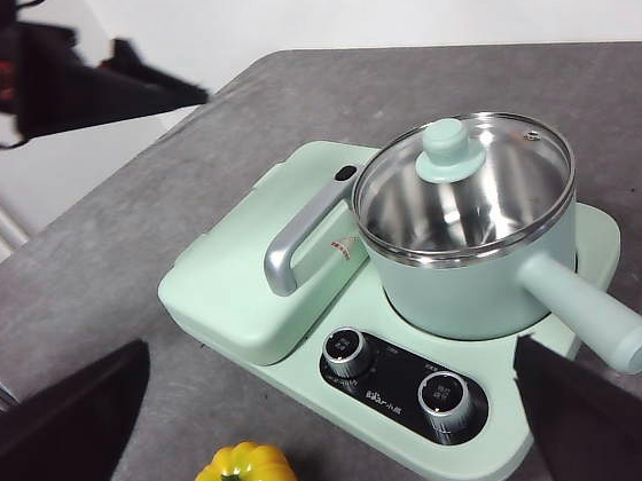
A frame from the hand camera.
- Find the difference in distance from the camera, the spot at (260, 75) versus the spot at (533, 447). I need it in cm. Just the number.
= 66.2
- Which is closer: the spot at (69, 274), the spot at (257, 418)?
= spot at (257, 418)
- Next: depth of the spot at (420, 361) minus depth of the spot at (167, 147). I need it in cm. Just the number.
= -55.3
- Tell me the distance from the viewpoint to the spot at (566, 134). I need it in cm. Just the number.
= 57.6
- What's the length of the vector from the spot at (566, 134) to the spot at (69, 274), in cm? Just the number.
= 66.5
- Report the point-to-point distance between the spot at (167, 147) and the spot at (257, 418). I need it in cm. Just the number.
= 60.8
